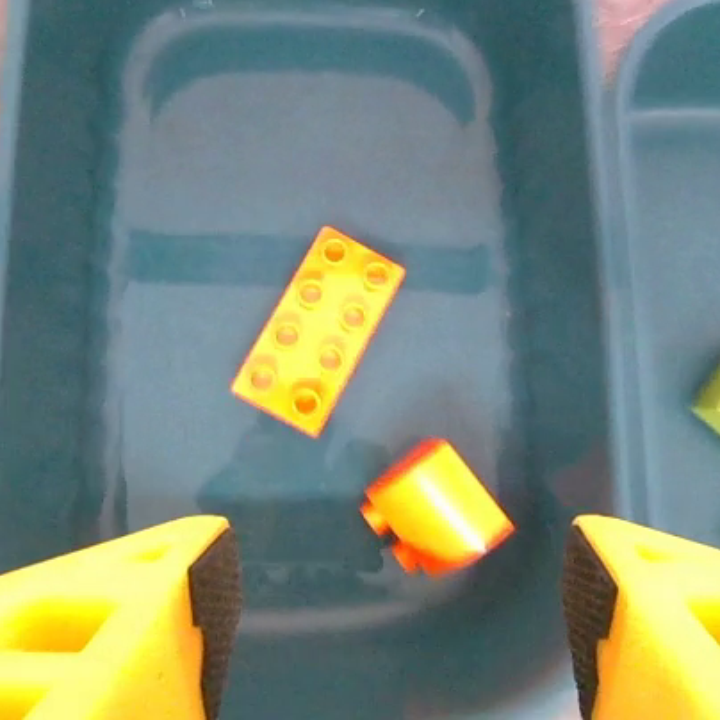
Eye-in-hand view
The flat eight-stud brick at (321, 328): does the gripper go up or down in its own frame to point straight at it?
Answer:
down
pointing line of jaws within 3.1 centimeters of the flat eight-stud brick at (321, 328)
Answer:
no
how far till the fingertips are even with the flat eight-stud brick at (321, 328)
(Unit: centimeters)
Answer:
13.4
